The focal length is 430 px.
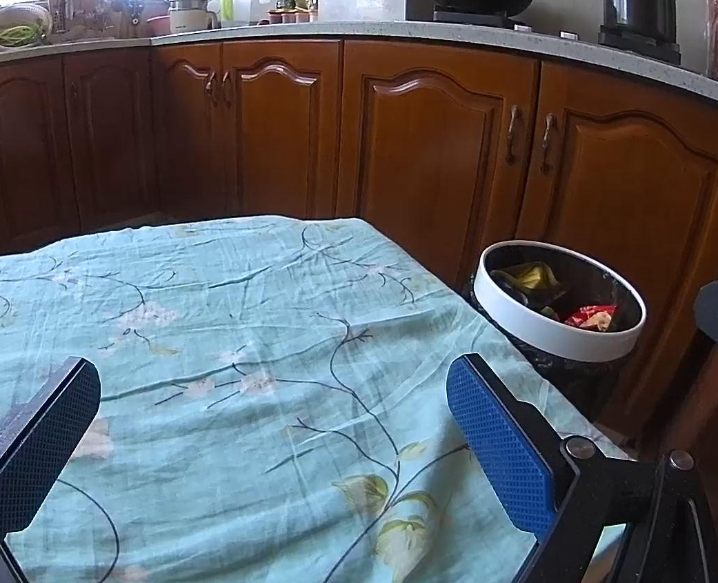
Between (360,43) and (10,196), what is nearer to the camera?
(360,43)

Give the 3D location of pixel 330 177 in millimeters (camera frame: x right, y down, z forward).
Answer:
(-67, -283, 1039)

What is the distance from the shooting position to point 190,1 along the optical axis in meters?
1.357

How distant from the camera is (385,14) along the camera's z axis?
1.057 m

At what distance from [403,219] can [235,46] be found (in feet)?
2.304

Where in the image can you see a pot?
[639, 1]

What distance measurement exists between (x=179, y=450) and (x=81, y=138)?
56.99 inches

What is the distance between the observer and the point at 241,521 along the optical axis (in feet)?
0.655

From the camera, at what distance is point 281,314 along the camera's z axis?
37.6 centimetres

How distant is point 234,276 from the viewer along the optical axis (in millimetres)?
427

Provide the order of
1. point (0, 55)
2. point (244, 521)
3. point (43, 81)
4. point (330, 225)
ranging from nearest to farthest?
1. point (244, 521)
2. point (330, 225)
3. point (0, 55)
4. point (43, 81)

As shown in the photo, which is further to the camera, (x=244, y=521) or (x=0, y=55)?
(x=0, y=55)

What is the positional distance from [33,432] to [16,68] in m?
1.508

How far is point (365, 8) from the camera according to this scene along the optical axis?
1084 mm

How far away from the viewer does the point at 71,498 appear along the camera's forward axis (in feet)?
0.592

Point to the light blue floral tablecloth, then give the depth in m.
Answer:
(221, 308), 0.375 m

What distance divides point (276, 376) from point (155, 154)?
1.508 metres

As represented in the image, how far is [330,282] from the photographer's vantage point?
0.435 metres

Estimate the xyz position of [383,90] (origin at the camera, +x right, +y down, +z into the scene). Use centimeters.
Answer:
(6.7, -43.2, 85.7)
